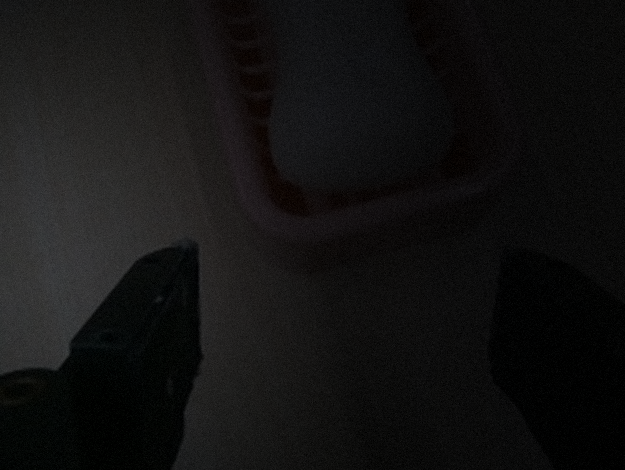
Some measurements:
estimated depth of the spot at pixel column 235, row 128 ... 16.1 cm
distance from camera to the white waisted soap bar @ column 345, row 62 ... 14.8 cm
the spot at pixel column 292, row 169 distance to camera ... 15.1 cm
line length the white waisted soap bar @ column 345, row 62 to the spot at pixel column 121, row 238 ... 9.5 cm
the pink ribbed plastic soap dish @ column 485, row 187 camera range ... 15.4 cm
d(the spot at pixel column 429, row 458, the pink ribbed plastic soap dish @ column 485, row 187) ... 8.3 cm
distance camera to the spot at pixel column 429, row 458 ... 16.8 cm
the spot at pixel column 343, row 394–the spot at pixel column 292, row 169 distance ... 7.2 cm
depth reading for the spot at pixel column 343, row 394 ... 17.3 cm
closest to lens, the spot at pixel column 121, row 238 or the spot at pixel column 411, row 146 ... The spot at pixel column 411, row 146
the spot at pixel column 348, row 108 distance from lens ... 14.5 cm
